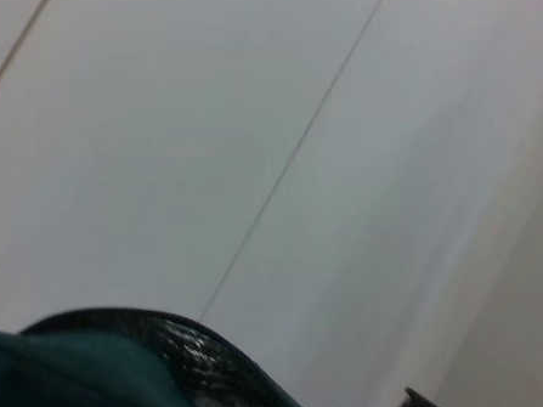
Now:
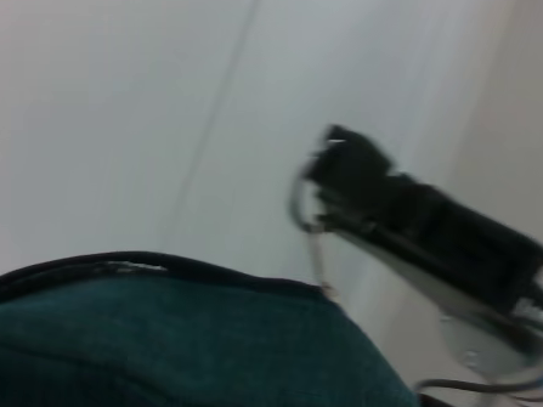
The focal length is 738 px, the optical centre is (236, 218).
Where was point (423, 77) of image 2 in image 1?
[466, 201]
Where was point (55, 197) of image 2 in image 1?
[113, 261]
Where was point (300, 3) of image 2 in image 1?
[356, 122]
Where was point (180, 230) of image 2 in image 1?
[216, 307]
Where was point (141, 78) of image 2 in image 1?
[205, 170]
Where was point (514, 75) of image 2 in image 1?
out of view
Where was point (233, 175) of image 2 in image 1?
[272, 265]
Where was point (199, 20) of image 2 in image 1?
[264, 127]
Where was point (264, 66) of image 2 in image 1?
[315, 172]
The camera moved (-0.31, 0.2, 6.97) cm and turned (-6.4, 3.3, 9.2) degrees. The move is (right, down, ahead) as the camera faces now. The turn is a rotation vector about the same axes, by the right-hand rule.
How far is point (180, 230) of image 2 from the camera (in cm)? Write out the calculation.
Same point in image 1: (216, 307)
Lens distortion: small
With the camera's turn undone = (216, 307) rotated by (6.4, -3.3, -9.2) degrees = (182, 230)
Disparity in x = 182 - 180 = 2 px, too small to triangulate
Depth by eye ≈ 72.8 cm
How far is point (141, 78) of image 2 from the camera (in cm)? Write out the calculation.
Same point in image 1: (205, 170)
Lens distortion: small
With the camera's turn undone = (205, 170) rotated by (6.4, -3.3, -9.2) degrees = (148, 95)
Disparity in y = 95 - 78 = 17 px
Pixels from centre = 95 - 218 = -123 px
Depth = (focal length · move down - pixels from centre · move ahead) / disparity = (738 · 0.2 - (-123) · 6.97) / 17 = (147.6 - (-857.31)) / 17 = 1004.91 / 17 = 59.1 cm
